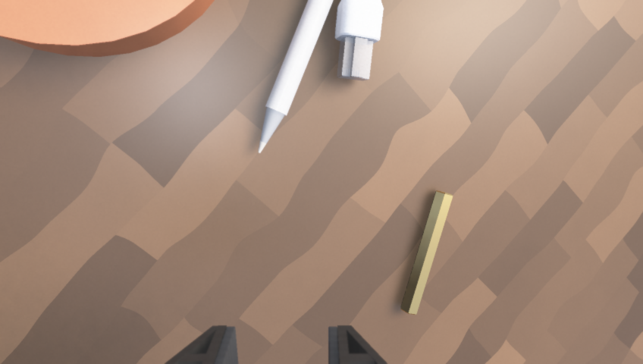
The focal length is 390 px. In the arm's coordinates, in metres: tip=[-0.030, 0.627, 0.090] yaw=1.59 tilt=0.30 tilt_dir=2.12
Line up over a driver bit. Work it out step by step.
Driver bit: at (426, 252)
Spot straight below the gripper: (256, 255)
Offset right in the picture ≈ 0.077 m
Offset up in the picture ≈ -0.003 m
Picture right, in the arm's axes = (cos(yaw), sin(yaw)) = (cos(1.59), sin(1.59)) = (-0.019, 1.000)
Picture up, in the arm's axes = (-sin(yaw), cos(yaw)) = (-1.000, -0.019)
Move = offset right · picture right + offset up · picture up = 0.077 · (-0.019, 1.000) + (-0.003) · (-1.000, -0.019) = (0.002, 0.077) m
New position = tip + move = (-0.030, 0.627) + (0.002, 0.077) = (-0.028, 0.704) m
Length of the move = √(0.002² + 0.077²) = 0.077 m
Lined up already (within 0.02 m)? 0.077 ≥ 0.02, so no
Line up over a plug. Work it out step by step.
Plug: at (357, 36)
Spot straight below the gripper: (256, 255)
Offset right in the picture ≈ 0.040 m
Offset up in the picture ≈ 0.088 m
Picture right, in the arm's axes = (cos(yaw), sin(yaw)) = (cos(1.59), sin(1.59)) = (-0.019, 1.000)
Picture up, in the arm's axes = (-sin(yaw), cos(yaw)) = (-1.000, -0.019)
Move = offset right · picture right + offset up · picture up = 0.040 · (-0.019, 1.000) + 0.088 · (-1.000, -0.019) = (-0.089, 0.038) m
New position = tip + move = (-0.030, 0.627) + (-0.089, 0.038) = (-0.119, 0.665) m
Length of the move = √((-0.089)² + 0.038²) = 0.097 m
Lined up already (within 0.02 m)? 0.097 ≥ 0.02, so no
